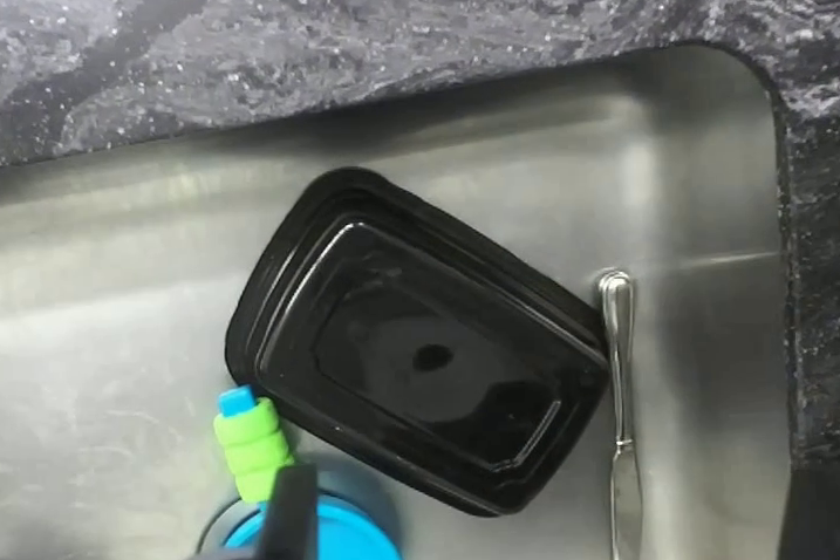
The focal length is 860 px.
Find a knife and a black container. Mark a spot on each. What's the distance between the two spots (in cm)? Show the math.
Knife: at (617, 299), depth ≈ 51.4 cm
Black container: at (421, 349), depth ≈ 46.6 cm
Gap in the image plane ≈ 12.4 cm
Depth gap = 51.4 - 46.6 = 4.8 cm
Total distance = √(gap in the image plane² + depth gap²) = √(12.4² + 4.8²) = 13.3 cm
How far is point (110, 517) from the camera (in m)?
0.53
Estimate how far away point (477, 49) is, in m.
0.34
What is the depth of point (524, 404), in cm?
48.2
